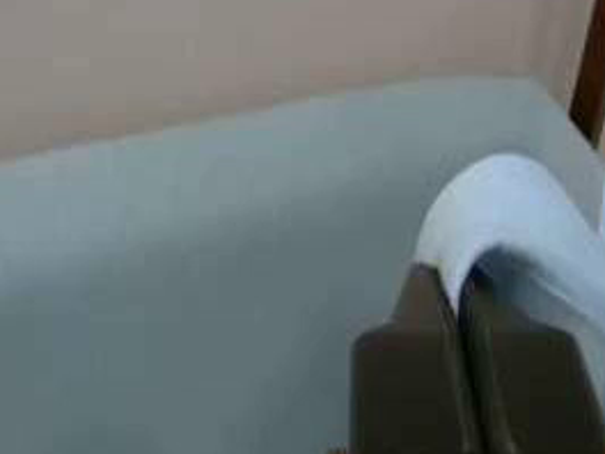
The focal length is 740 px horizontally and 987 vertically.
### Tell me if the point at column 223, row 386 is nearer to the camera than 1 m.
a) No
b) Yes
b

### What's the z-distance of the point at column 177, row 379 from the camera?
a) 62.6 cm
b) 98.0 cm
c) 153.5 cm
a

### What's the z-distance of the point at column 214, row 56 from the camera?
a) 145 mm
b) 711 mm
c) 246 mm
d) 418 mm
b

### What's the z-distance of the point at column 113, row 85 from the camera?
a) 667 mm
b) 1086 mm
a

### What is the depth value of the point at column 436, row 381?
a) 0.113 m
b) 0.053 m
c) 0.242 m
a

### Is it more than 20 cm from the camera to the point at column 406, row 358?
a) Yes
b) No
b

